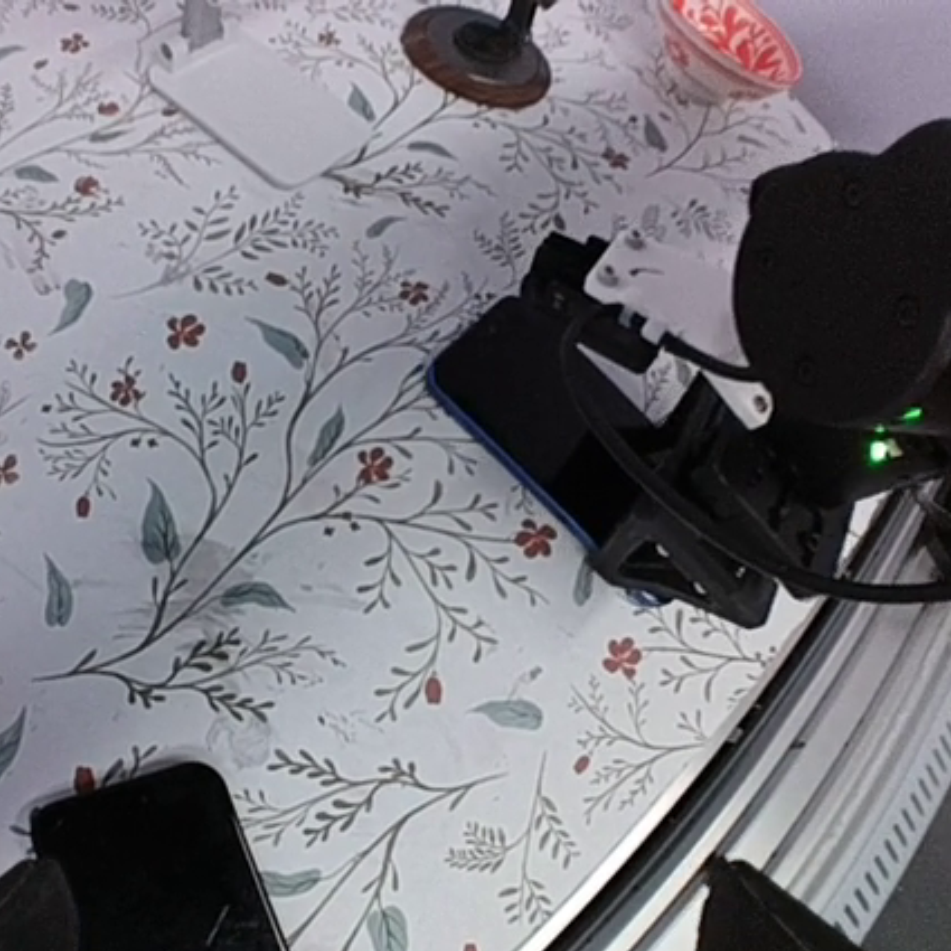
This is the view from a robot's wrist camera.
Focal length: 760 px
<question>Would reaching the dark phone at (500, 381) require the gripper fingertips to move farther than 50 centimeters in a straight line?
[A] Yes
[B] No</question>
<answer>[B] No</answer>
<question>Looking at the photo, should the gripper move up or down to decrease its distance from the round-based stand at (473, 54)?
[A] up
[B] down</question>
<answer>[A] up</answer>
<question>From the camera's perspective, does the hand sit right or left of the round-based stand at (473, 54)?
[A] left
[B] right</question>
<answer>[A] left</answer>
